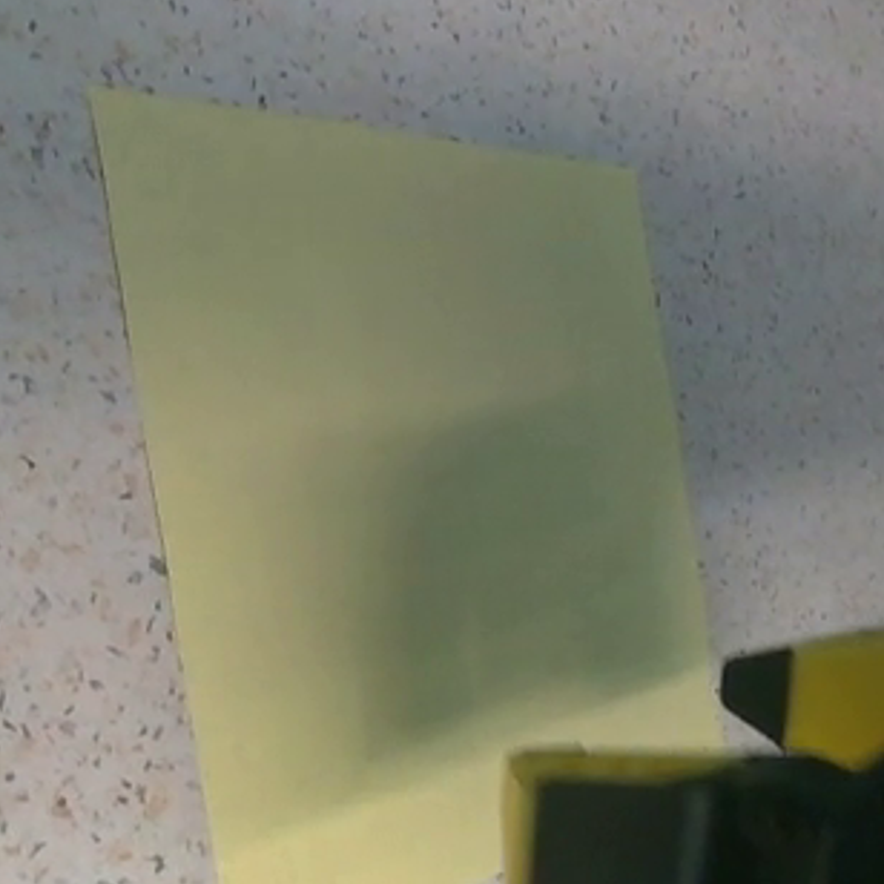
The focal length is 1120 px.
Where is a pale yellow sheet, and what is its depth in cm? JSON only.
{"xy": [411, 408], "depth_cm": 28.9}
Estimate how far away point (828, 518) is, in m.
0.436
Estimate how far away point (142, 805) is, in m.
0.227
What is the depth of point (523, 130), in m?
0.330
